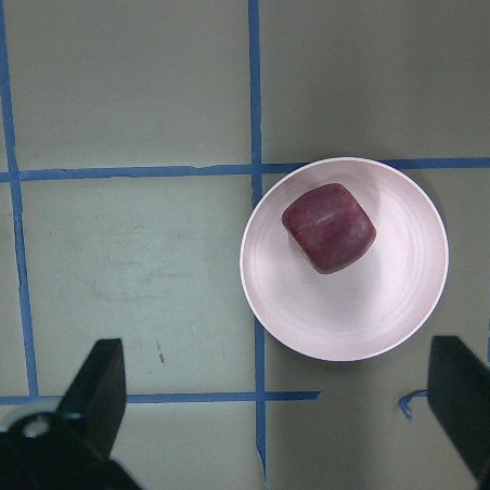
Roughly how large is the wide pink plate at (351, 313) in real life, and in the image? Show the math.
Actual span ~ 19.4 cm
Opposite edges: (241, 259), (448, 259)
Apparent span = 448 - 241 = 207 px
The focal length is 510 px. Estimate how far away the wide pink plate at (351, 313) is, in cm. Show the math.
Distance from the camera = focal length * actual span / apparent span = 510 * 19.4 / 207 = 47.8 cm
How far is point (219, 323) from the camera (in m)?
0.517
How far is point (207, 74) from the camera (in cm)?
47.8
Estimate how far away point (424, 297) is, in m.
0.488
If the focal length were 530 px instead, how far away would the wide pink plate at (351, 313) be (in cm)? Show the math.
Distance from the camera = focal length * actual span / apparent span = 530 * 19.4 / 207 = 49.7 cm
